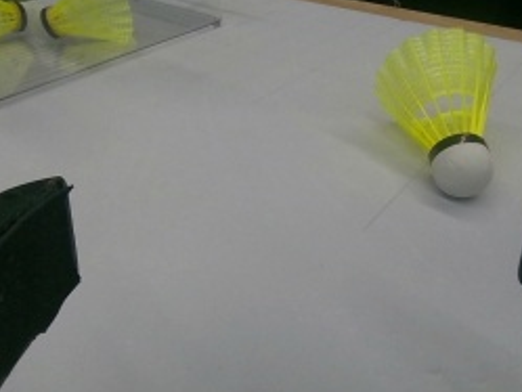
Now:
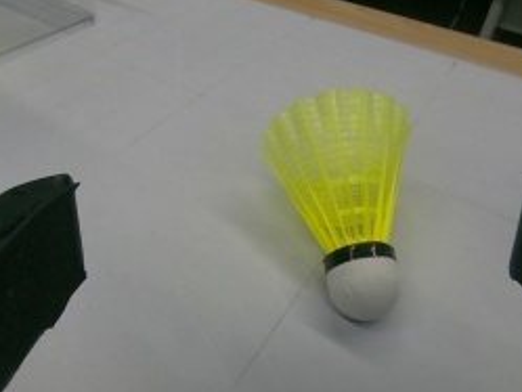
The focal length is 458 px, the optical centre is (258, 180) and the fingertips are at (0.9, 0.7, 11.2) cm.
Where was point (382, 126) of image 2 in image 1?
[475, 55]
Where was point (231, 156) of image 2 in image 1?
[344, 105]
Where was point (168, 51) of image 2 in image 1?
[283, 42]
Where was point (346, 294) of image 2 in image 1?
[450, 168]
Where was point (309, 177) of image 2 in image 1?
[416, 93]
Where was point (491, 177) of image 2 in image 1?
out of view
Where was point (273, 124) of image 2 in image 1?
[386, 61]
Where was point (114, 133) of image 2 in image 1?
[247, 92]
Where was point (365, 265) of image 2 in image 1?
[464, 148]
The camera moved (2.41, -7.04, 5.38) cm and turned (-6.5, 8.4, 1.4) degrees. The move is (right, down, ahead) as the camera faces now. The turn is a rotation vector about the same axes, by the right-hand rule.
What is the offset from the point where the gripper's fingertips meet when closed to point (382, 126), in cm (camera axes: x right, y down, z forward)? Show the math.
Same point in image 1: (475, 55)
Lens distortion: small
Without the rotation = (475, 55) rotated by (6.5, -8.4, -1.4) degrees = (400, 2)
Disparity in y = 2 - 126 = -124 px
Pixels from centre = 2 - 180 = -178 px
Depth = (focal length * move down - pixels from centre * move ahead) / disparity = (458 * (-7.04) - (-178) * 5.38) / (-124) = (-3224.32 - (-957.64)) / (-124) = -2266.68 / (-124) = 18.3 cm
Right of the camera = (x - centre x) * depth / focal length = (382 - 258) * 18.3 / 458 = 5.0 cm
Down from the camera = (y - centre y) * depth / focal length = (126 - 180) * 18.3 / 458 = -2.2 cm
Offset = (right, down, depth) - fingertips = (5.0, -2.2, 18.3) - (0.9, 0.7, 11.2) = (4.1, -2.9, 7.1) cm
Between the fingers? no
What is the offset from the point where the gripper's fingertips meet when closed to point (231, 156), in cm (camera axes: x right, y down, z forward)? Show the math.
Same point in image 1: (344, 105)
Lens distortion: small
Without the rotation = (344, 105) rotated by (6.5, -8.4, -1.4) degrees = (275, 51)
Disparity in y = 51 - 156 = -105 px
Pixels from centre = 51 - 180 = -129 px
Depth = (focal length * move down - pixels from centre * move ahead) / disparity = (458 * (-7.04) - (-129) * 5.38) / (-105) = (-3224.32 - (-694.02)) / (-105) = -2530.3 / (-105) = 24.1 cm
Right of the camera = (x - centre x) * depth / focal length = (231 - 258) * 24.1 / 458 = -1.4 cm
Down from the camera = (y - centre y) * depth / focal length = (156 - 180) * 24.1 / 458 = -1.3 cm
Offset = (right, down, depth) - fingertips = (-1.4, -1.3, 24.1) - (0.9, 0.7, 11.2) = (-2.3, -2.0, 12.9) cm
Between the fingers? no
